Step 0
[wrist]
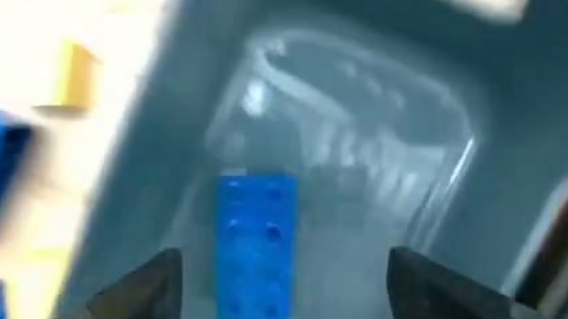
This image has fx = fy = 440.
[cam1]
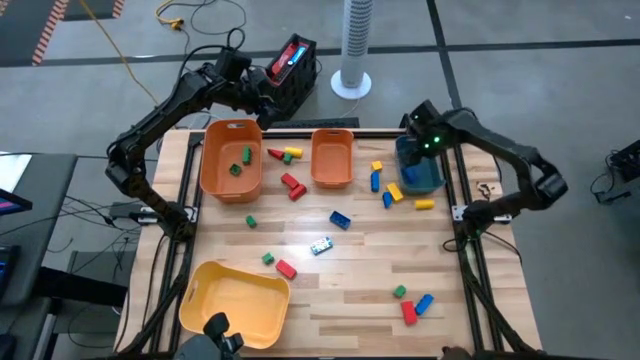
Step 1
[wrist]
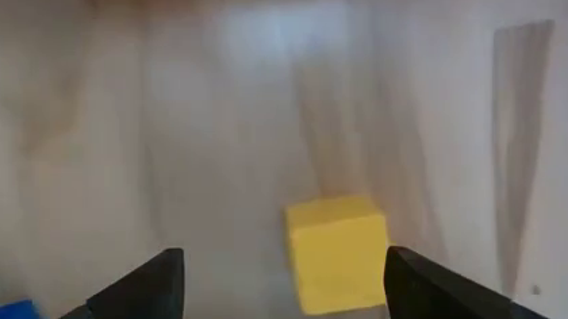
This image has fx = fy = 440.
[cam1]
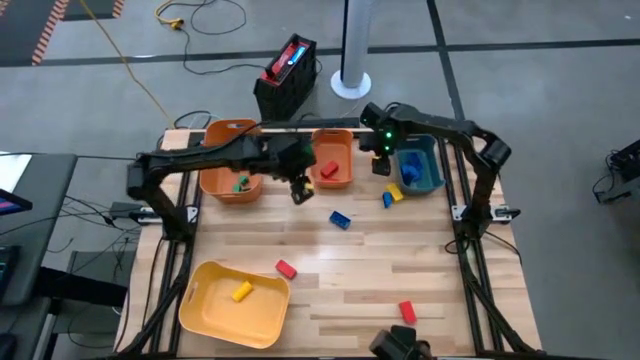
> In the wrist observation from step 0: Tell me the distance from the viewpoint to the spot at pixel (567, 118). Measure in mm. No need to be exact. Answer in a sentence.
Measured from the camera, the spot at pixel (567, 118) is 168 mm away.
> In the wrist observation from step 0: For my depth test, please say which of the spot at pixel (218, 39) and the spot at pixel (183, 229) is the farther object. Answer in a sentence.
Of the spot at pixel (218, 39) and the spot at pixel (183, 229), the camera is farther from the spot at pixel (183, 229).
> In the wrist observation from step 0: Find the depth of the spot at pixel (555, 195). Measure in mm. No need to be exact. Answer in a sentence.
The spot at pixel (555, 195) sits 161 mm from the camera.
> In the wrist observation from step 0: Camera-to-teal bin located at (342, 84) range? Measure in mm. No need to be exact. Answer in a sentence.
The z-distance from the camera to the teal bin located at (342, 84) is 204 mm.
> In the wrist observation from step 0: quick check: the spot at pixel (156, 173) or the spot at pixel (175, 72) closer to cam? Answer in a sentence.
The nearer to the camera, of the spot at pixel (156, 173) and the spot at pixel (175, 72), is the spot at pixel (175, 72).
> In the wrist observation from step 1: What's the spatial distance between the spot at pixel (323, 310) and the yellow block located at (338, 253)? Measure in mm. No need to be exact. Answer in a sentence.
The estimated distance from the yellow block located at (338, 253) to the spot at pixel (323, 310) is 19 mm.
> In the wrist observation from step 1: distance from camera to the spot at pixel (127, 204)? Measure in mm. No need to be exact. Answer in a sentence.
The estimated depth of the spot at pixel (127, 204) from the camera is 159 mm.
